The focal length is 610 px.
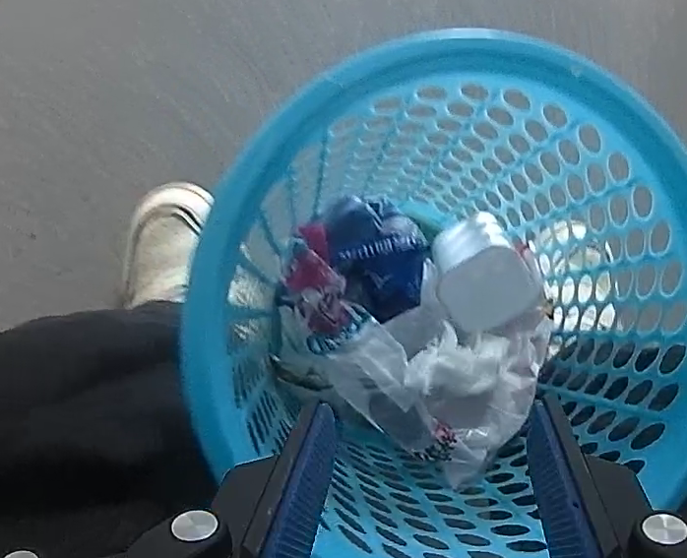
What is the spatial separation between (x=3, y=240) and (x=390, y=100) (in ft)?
1.20

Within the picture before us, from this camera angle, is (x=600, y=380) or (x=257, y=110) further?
(x=257, y=110)

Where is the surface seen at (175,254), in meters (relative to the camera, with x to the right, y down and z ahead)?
(-0.117, -0.017, 0.410)

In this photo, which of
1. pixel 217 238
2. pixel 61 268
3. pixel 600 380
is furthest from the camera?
pixel 61 268

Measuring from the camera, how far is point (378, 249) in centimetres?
38.3

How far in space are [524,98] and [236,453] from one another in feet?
0.72

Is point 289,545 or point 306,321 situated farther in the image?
point 306,321

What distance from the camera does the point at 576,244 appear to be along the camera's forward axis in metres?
0.38

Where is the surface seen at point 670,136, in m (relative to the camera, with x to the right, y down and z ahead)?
(0.163, -0.073, 0.267)

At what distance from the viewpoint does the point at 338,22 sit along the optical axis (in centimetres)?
51.2

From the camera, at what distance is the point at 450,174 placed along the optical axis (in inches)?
15.96

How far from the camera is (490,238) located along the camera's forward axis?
39.6cm

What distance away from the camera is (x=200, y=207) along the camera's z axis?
431 mm

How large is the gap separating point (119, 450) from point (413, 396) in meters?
0.21

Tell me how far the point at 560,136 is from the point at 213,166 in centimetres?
28.9

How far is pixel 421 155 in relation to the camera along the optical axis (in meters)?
0.38

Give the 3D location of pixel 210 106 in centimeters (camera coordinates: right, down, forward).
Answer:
(-11.6, -14.4, 49.1)

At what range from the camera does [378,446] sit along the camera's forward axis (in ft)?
1.34

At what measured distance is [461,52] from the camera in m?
0.26

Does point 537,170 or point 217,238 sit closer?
point 217,238

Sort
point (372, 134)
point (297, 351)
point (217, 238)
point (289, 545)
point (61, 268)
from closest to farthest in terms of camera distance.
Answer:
1. point (289, 545)
2. point (217, 238)
3. point (372, 134)
4. point (297, 351)
5. point (61, 268)

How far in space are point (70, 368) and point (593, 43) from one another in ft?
1.85

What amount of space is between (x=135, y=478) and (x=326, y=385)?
0.22 m
